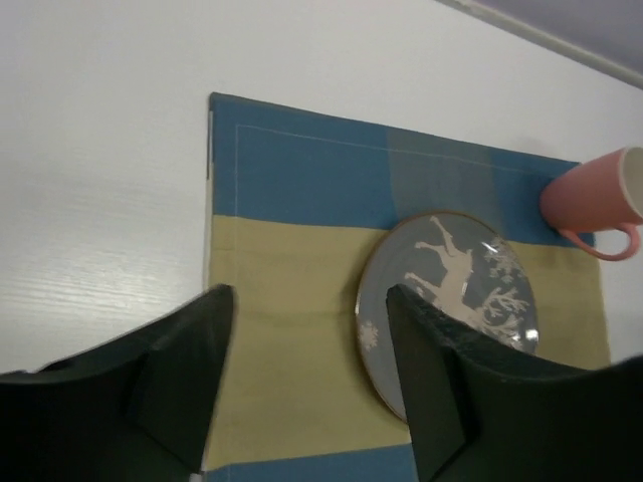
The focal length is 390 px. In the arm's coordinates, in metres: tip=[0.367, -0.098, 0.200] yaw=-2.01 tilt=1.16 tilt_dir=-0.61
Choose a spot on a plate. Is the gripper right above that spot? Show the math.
Plate: at (445, 255)
Going straight down, the gripper lands at: (232, 317)
Gap right in the image ~ 0.205 m
Gap up in the image ~ 0.064 m
Image right, in the arm's axes = (cos(yaw), sin(yaw)) = (cos(-2.01), sin(-2.01)) = (-0.425, -0.905)
Image up, in the arm's axes = (-sin(yaw), cos(yaw)) = (0.905, -0.425)
Move = gap right * image right + gap up * image up = 0.205 * (-0.425, -0.905) + 0.064 * (0.905, -0.425) = (-0.029, -0.213) m
Target = tip + move = (0.367, -0.098) + (-0.029, -0.213) = (0.338, -0.311) m
Distance to move = sqrt((-0.029)**2 + (-0.213)**2) = 0.215 m
Lined up (within 0.02 m)? 0.215 >= 0.02, so no
